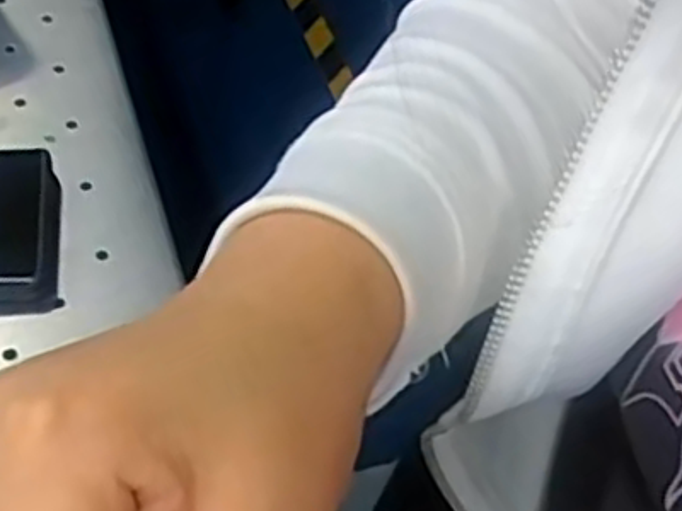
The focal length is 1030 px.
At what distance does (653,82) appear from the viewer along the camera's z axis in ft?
0.742

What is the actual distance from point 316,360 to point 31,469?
0.063 m

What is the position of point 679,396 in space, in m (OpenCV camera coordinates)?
(0.080, 0.034, 0.247)

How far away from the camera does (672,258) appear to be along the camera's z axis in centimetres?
23.2

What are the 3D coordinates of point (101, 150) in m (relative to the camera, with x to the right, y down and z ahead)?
(-0.101, -0.044, 0.428)

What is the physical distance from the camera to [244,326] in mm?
203

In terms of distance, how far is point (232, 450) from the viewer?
0.593 ft

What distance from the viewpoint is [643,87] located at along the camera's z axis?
22.7 cm

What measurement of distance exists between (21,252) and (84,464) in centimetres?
22.1

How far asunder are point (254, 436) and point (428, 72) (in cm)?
15.7

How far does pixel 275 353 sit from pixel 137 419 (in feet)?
0.109

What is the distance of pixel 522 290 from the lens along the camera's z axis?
24.8 cm

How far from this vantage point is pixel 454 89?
0.982 ft

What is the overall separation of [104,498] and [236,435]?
1.00 inches

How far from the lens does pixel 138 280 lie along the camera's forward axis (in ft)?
1.268

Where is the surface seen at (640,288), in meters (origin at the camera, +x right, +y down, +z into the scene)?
(0.068, 0.008, 0.238)

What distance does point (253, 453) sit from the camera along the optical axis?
0.599 feet
